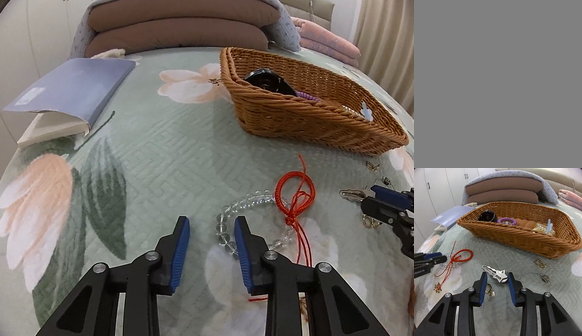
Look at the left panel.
Operator: How much farther off is the surface at 130,39 than the surface at 128,206?
Robot: ~11.0 inches
Operator: How far from the surface at 130,39 is the surface at 345,160?
Robot: ~24.1 inches
Operator: Is the surface at 353,145 at a shallower depth than the surface at 107,268?
Robot: no
